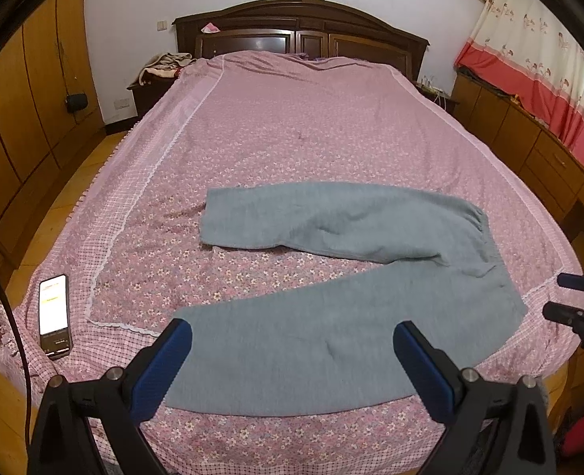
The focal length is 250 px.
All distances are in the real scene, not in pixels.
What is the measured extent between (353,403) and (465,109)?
245.7cm

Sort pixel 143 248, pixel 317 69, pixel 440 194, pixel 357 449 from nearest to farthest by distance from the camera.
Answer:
1. pixel 357 449
2. pixel 143 248
3. pixel 440 194
4. pixel 317 69

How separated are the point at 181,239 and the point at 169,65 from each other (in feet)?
5.29

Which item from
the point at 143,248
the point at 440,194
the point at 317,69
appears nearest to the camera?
the point at 143,248

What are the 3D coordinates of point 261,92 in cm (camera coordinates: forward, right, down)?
(89.6, -12.4, -60.6)

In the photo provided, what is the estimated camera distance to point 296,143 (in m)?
0.59

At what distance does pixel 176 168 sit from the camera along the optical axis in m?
0.49

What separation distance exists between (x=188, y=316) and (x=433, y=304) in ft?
1.16

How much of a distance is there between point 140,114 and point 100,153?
0.59m

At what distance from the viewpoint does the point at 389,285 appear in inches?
13.41

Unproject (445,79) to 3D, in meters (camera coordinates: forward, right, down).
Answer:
(1.621, 1.438, -1.509)

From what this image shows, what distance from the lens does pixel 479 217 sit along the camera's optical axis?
1.516ft

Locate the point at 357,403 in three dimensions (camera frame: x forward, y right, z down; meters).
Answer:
(0.237, 0.079, 0.197)

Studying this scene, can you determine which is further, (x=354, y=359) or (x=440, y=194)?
(x=440, y=194)

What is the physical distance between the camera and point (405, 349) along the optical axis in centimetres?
9.3

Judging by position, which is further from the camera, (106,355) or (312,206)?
(312,206)

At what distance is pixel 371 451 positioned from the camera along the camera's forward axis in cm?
20.0

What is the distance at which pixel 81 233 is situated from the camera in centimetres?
33.9

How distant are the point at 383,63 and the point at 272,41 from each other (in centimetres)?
87.7

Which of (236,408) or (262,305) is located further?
(262,305)

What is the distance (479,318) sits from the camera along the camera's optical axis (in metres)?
0.31

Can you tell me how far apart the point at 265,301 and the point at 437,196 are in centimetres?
43.9

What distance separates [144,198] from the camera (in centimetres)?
41.8
